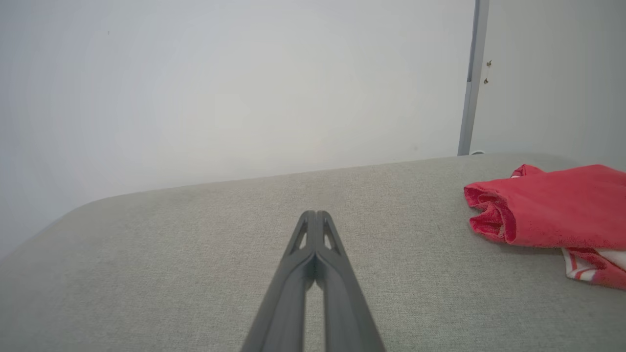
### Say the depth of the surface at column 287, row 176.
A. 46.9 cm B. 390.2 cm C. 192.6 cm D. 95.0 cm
A

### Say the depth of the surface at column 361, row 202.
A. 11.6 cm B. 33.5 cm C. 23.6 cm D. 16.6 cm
B

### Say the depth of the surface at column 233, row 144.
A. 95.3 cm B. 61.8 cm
B

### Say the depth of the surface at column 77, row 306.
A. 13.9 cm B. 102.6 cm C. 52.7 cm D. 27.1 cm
D

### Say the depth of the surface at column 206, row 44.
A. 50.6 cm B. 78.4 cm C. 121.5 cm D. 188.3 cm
A

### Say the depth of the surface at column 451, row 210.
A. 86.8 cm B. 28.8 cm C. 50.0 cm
B

